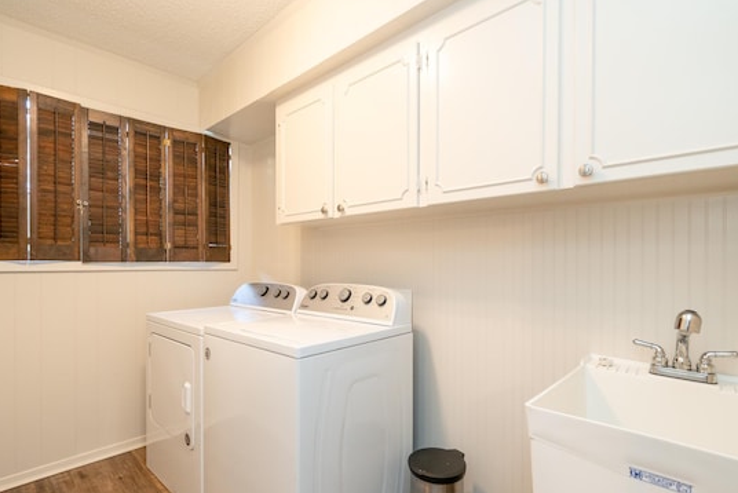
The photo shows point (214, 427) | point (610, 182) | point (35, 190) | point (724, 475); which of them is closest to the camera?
point (724, 475)

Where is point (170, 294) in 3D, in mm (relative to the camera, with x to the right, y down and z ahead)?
(-1383, 333, 2590)

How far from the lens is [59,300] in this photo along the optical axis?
84.9 inches

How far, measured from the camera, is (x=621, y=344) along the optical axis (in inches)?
51.3

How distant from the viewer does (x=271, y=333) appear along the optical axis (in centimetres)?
148

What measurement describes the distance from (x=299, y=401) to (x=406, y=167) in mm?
966

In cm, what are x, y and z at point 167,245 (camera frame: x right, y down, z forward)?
(-137, 0, 255)

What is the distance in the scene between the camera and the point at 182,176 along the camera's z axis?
2634 millimetres

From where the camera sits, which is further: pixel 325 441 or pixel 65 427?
pixel 65 427

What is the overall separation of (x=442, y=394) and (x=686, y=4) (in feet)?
5.20

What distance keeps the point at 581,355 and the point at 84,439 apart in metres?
2.74

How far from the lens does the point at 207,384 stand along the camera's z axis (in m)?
1.63

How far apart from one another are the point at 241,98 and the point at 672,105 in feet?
6.95

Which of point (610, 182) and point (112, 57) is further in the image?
point (112, 57)

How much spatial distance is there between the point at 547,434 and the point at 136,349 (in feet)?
8.16

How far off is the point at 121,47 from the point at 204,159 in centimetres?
78

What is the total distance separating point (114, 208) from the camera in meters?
2.34

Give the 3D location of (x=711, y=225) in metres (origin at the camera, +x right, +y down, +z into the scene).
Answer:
(1.05, -0.06, 1.16)

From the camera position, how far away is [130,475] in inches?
81.9

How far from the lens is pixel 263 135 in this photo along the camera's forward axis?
2.87m

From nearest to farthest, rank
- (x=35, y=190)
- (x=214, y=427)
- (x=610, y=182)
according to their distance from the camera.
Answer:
1. (x=610, y=182)
2. (x=214, y=427)
3. (x=35, y=190)

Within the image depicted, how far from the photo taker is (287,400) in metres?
1.27

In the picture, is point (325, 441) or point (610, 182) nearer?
point (610, 182)
